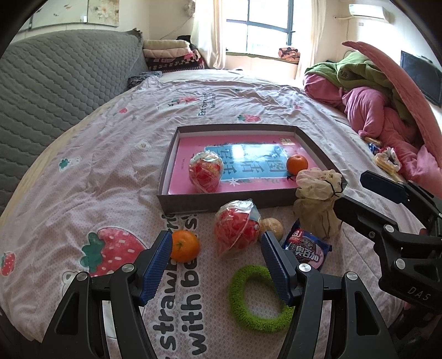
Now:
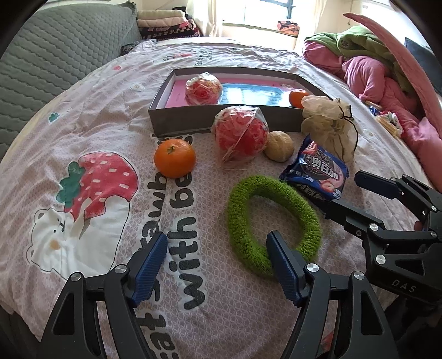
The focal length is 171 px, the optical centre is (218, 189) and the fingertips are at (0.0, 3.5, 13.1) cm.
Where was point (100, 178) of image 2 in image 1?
[121, 256]
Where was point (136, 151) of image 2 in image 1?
[148, 233]
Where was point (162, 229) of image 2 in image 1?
[176, 303]
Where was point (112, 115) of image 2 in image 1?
[121, 179]
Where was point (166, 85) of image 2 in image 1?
[170, 151]
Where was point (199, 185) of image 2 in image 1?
[203, 269]
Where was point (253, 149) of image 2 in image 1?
[246, 245]
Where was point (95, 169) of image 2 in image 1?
[115, 246]
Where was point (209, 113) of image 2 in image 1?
[211, 198]
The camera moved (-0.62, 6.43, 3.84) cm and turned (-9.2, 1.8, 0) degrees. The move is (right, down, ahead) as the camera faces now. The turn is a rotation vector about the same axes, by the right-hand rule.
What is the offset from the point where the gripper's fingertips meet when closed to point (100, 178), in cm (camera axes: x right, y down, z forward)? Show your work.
Same point in image 1: (121, 256)
Lens distortion: too large to triangulate
Depth by eye ≈ 14.1 cm
Right of the camera ≈ -11.8 cm
Down from the camera ≈ -1.1 cm
Offset = (right, down, depth) − fingertips = (-11.8, -1.1, 14.1) − (0.0, 3.5, 13.1) = (-11.8, -4.6, 1.0) cm
Between the fingers? no
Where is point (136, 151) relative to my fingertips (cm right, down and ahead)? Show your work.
Same point in image 1: (148, 233)
Lens distortion: too large to triangulate
Depth by eye ≈ 16.7 cm
Right of the camera ≈ -8.9 cm
Down from the camera ≈ -4.1 cm
Offset = (right, down, depth) − fingertips = (-8.9, -4.1, 16.7) − (0.0, 3.5, 13.1) = (-8.9, -7.6, 3.6) cm
Between the fingers? no
